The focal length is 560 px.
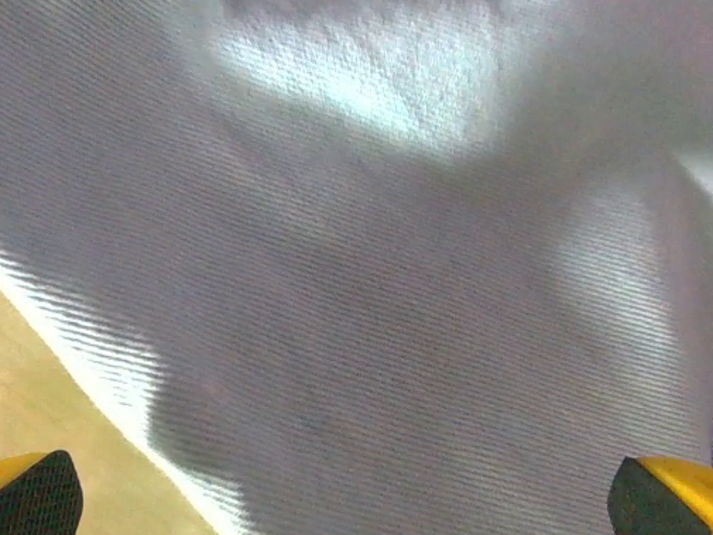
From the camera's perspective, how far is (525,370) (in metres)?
0.137

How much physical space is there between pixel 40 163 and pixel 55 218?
1.4 cm

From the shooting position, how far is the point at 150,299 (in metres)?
0.114

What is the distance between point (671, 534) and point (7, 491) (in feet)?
0.322

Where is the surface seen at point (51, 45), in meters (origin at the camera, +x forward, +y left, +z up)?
(0.123, 0.069, 0.050)

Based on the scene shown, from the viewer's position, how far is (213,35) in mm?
134

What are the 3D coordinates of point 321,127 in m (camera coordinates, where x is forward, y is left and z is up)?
(0.139, 0.009, 0.035)

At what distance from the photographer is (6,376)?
0.402ft

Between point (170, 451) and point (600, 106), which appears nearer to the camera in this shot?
point (170, 451)

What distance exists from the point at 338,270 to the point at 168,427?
0.165 ft

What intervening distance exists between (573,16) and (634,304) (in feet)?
0.277

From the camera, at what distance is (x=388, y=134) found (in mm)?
143

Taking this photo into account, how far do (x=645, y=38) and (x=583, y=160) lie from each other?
45mm

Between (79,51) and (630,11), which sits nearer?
(79,51)

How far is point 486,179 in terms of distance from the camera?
0.150m

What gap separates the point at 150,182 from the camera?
0.408 feet

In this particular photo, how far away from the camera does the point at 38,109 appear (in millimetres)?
120

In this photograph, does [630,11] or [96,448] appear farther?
[630,11]

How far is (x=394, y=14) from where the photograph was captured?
14.8 cm

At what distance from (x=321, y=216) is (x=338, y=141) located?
0.021 meters

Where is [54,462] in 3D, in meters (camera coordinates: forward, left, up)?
(0.090, 0.051, -0.033)
